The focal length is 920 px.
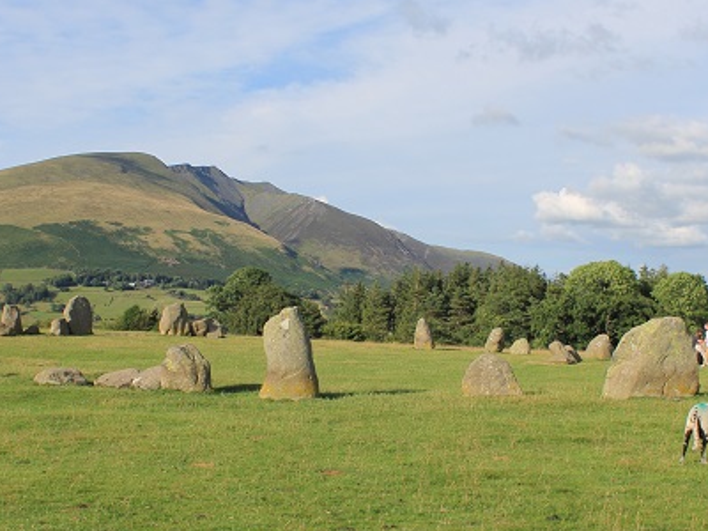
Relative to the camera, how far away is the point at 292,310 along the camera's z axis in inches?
1047

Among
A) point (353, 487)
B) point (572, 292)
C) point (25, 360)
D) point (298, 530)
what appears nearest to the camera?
point (298, 530)

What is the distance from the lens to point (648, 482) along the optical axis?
15.3 metres

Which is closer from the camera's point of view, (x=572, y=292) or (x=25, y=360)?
(x=25, y=360)

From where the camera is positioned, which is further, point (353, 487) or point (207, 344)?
point (207, 344)

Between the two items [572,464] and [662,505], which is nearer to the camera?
[662,505]

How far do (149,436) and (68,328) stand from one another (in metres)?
34.9

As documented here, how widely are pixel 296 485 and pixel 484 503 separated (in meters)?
3.15

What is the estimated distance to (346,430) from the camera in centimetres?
2047

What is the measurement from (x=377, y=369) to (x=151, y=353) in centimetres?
1086

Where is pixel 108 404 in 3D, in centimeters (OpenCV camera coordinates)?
(-650, 370, 2435)

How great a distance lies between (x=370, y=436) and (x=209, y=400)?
23.7 ft

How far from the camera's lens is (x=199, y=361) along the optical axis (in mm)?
27684

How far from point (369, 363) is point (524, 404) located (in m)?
18.8

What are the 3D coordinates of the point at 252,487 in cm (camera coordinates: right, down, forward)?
(-164, 359, 1480)

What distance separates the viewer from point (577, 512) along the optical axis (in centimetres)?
1334

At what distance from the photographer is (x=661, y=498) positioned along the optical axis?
14115mm

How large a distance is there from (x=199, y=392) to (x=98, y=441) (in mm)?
8205

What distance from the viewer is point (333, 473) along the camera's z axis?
15971 millimetres

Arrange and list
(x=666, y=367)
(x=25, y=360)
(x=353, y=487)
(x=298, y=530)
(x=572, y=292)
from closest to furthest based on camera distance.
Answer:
(x=298, y=530) → (x=353, y=487) → (x=666, y=367) → (x=25, y=360) → (x=572, y=292)

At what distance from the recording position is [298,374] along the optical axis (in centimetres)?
2598

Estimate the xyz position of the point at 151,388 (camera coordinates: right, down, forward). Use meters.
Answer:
(-6.02, 3.66, 27.26)

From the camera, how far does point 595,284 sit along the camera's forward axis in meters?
79.5
